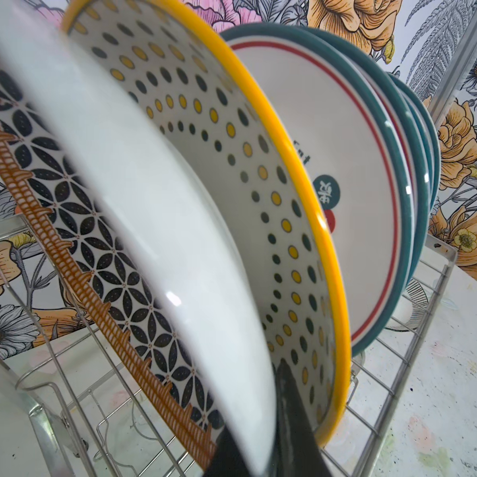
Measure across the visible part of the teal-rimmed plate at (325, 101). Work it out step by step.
Physical size: about 13.2 cm
Edges: (286, 26), (398, 297)
Size in the image = sqrt((398 - 286)^2 + (297 - 26)^2) = 293 px
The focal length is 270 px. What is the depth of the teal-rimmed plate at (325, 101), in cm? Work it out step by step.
Depth = focal length * physical size / size in the image = 270 * 13.2 / 293 = 12.2 cm
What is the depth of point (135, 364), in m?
0.19
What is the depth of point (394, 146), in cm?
11.9
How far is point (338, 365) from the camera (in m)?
0.07
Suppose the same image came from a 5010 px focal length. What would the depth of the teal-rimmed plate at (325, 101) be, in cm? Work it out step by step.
Depth = focal length * physical size / size in the image = 5010 * 13.2 / 293 = 225.7 cm
